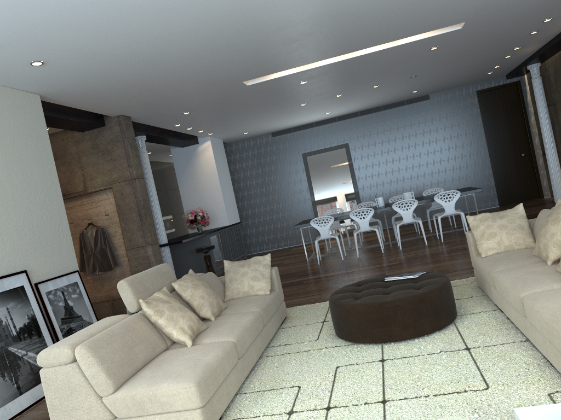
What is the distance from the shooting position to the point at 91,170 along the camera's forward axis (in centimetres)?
732

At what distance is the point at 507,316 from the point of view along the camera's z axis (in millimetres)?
3796

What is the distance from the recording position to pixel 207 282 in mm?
4845

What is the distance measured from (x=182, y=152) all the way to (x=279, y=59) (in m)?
5.55

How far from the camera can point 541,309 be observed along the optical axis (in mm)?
2770

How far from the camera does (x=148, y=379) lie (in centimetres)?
295

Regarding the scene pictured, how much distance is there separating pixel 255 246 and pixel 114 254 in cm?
577

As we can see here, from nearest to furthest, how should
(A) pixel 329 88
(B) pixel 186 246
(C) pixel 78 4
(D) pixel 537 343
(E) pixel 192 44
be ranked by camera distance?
(D) pixel 537 343
(C) pixel 78 4
(E) pixel 192 44
(A) pixel 329 88
(B) pixel 186 246

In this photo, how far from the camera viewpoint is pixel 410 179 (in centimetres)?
1193

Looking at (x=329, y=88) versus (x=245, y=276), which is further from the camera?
(x=329, y=88)

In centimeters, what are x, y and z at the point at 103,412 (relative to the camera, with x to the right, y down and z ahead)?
(-105, 120, 289)

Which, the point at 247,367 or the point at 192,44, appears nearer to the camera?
the point at 247,367

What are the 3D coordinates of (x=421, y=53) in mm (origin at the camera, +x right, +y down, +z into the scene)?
(2146, -2379, 7390)

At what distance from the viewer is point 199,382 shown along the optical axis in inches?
110

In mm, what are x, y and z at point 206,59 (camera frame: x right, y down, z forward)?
(-829, -1693, 5469)

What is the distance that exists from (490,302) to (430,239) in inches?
179

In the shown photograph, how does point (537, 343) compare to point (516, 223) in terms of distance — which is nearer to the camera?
point (537, 343)

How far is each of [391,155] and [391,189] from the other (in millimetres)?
850

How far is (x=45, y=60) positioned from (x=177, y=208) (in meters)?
9.63

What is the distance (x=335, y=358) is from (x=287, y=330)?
3.68 ft

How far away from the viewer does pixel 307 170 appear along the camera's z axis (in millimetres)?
12340

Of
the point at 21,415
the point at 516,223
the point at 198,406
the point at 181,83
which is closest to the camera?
the point at 198,406

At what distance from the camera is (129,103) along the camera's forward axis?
6.64 metres
